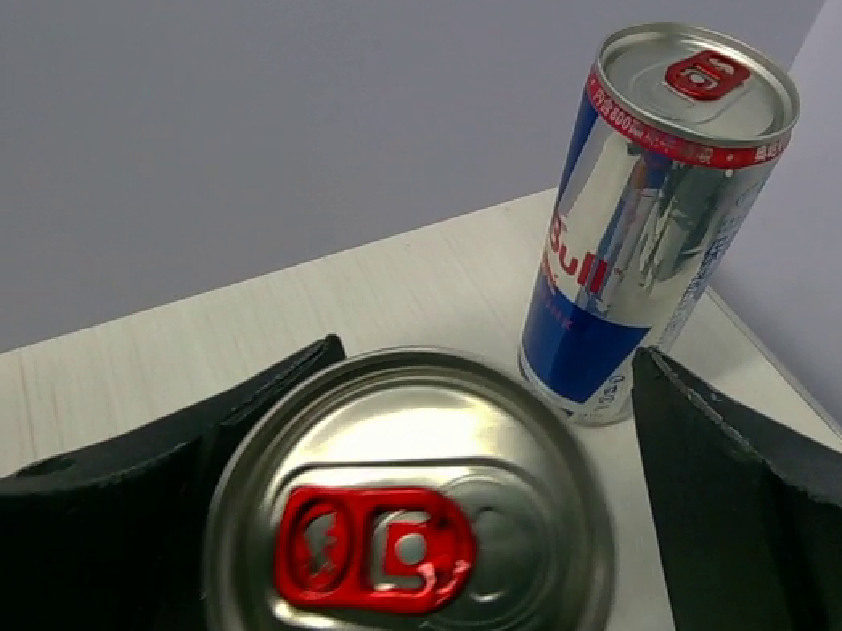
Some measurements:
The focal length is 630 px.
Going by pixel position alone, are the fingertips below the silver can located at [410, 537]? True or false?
false
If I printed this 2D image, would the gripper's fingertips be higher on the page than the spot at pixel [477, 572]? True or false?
true
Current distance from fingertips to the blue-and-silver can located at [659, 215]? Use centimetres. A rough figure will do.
roughly 6 cm
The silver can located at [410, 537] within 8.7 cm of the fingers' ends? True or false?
true
